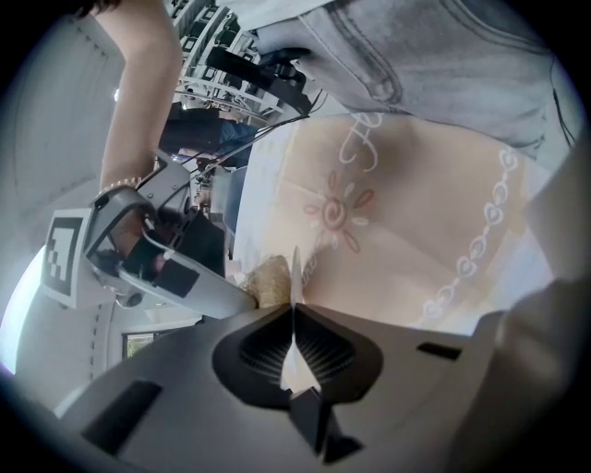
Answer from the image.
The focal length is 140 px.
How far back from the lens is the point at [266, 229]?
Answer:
Approx. 29.5 centimetres.
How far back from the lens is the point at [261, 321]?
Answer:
Approx. 6.1 centimetres.
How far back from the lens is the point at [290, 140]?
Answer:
Approx. 21.9 centimetres.
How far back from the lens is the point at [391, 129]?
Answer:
Approx. 9.7 centimetres.
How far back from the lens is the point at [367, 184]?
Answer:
Approx. 12.2 centimetres.
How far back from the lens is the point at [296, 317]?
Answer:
Approx. 8.1 centimetres.
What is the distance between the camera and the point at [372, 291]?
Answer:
Approx. 11.8 centimetres.
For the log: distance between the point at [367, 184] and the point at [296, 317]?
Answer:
Approx. 13.0 centimetres.
